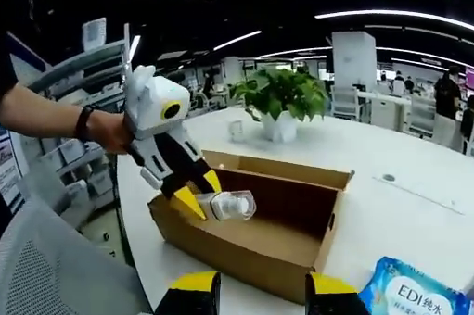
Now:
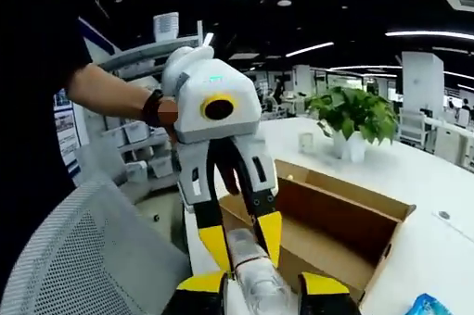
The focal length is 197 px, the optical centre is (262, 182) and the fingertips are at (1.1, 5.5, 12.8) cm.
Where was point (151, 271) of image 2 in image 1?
[103, 292]
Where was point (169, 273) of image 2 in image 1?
[121, 290]
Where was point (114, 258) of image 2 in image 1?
[64, 285]
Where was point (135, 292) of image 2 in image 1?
out of view
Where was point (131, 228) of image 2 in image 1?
[77, 252]
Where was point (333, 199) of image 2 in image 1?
[267, 180]
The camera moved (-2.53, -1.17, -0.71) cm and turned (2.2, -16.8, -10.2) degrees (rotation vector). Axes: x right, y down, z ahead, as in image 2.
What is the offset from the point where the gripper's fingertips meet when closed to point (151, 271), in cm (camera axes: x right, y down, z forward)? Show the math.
Match in image 1: (103, 292)
Lens distortion: too large to triangulate
Depth by eye ≈ 24.0 cm
Right of the camera ≈ -16.7 cm
Down from the camera ≈ 13.5 cm
Offset = (right, down, depth) − fingertips = (-16.7, 13.5, 24.0) − (1.1, 5.5, 12.8) = (-17.8, 8.0, 11.2) cm
Would closing now pinch that exact spot? no
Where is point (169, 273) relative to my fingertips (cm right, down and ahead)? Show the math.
Match in image 1: (121, 290)
Lens distortion: too large to triangulate
Depth by eye ≈ 27.5 cm
Right of the camera ≈ -15.4 cm
Down from the camera ≈ 15.2 cm
Offset = (right, down, depth) − fingertips = (-15.4, 15.2, 27.5) − (1.1, 5.5, 12.8) = (-16.5, 9.7, 14.7) cm
Would closing now pinch that exact spot? no
